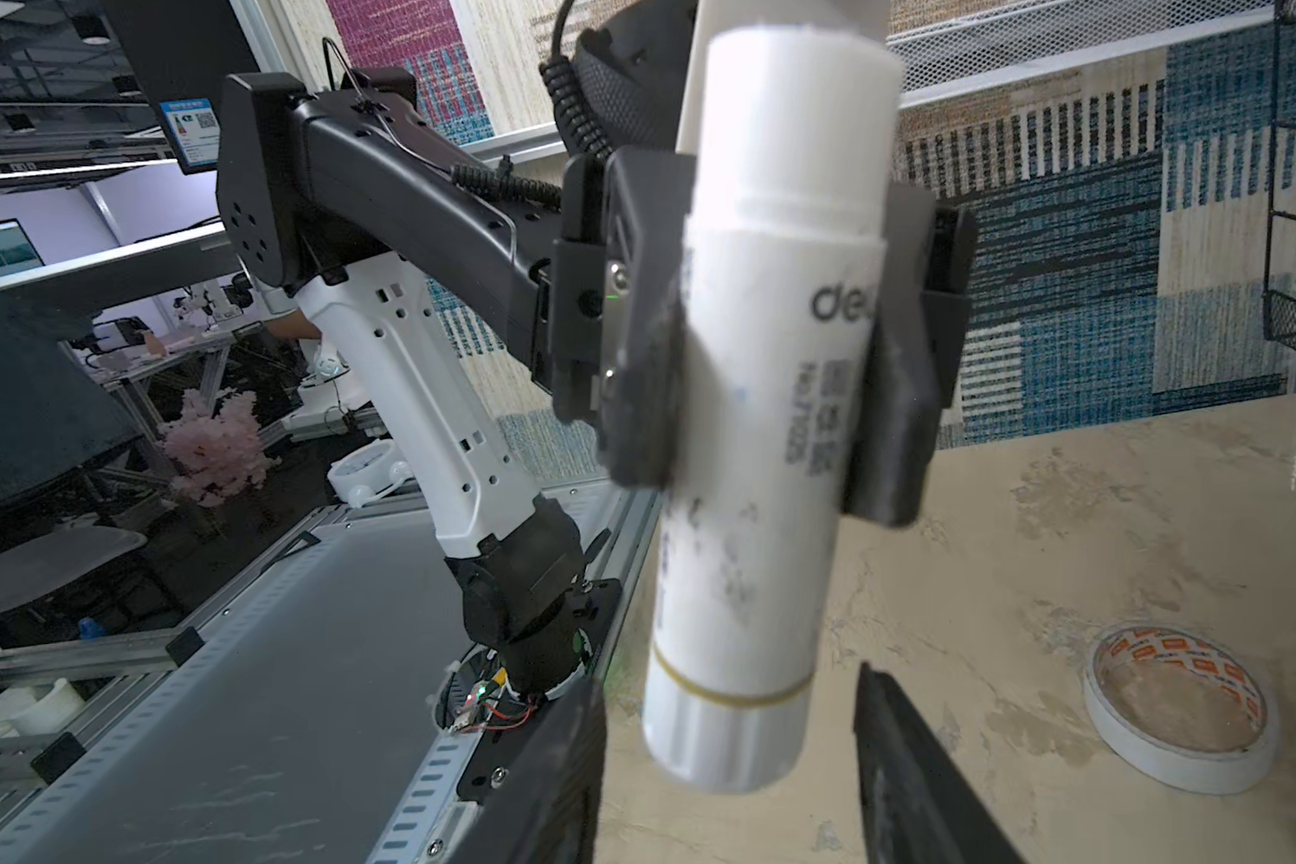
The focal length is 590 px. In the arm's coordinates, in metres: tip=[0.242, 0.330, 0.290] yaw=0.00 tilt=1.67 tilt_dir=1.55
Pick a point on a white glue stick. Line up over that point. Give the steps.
White glue stick: pixel (784, 248)
Going straight down, the gripper lands at: (726, 714)
Error right in the image ≈ 0.020 m
Error up in the image ≈ -0.007 m (measured parallel to the ground, though from here the point appears above the landing spot)
Image right, in the arm's axes = (cos(yaw), sin(yaw)) = (cos(0.00), sin(0.00)) = (1.000, 0.000)
Image up, in the arm's axes = (-sin(yaw), cos(yaw)) = (0.000, 1.000)
Move = error right × image right + error up × image up = 0.020 × (1.000, 0.000) + (-0.007) × (0.000, 1.000) = (0.020, -0.007) m
Target = tip + move = (0.242, 0.330) + (0.020, -0.007) = (0.262, 0.323) m
Length of the move = √(0.020² + (-0.007)²) = 0.021 m
Lined up already (within 0.02 m)? 0.021 ≥ 0.02, so no
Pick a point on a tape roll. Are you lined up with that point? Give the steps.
Tape roll: pixel (1131, 645)
Going straight down, the gripper lands at: (726, 714)
Error right in the image ≈ 0.217 m
Error up in the image ≈ 0.225 m
Image right, in the arm's axes = (cos(yaw), sin(yaw)) = (cos(0.00), sin(0.00)) = (1.000, 0.000)
Image up, in the arm's axes = (-sin(yaw), cos(yaw)) = (0.000, 1.000)
Move = error right × image right + error up × image up = 0.217 × (1.000, 0.000) + 0.225 × (0.000, 1.000) = (0.217, 0.225) m
Target = tip + move = (0.242, 0.330) + (0.217, 0.225) = (0.459, 0.555) m
Length of the move = √(0.217² + 0.225²) = 0.313 m
Lined up (within 0.02 m)? 0.313 ≥ 0.02, so no
